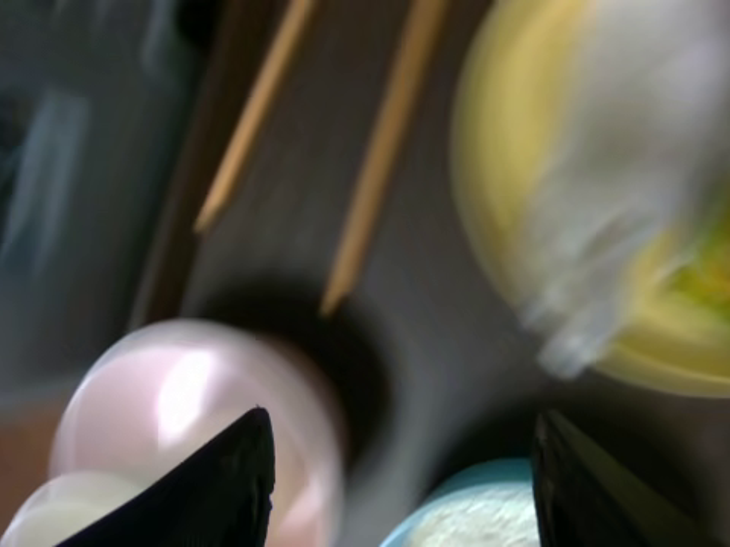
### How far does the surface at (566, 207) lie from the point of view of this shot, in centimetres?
around 19.3 cm

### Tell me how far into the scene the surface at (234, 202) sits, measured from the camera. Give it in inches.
around 9.2 in

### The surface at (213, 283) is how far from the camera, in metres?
around 0.239 m

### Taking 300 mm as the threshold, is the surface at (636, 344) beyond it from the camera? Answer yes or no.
no

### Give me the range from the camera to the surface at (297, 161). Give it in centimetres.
around 22.4 cm

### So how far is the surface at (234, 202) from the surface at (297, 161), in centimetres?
around 3.6 cm

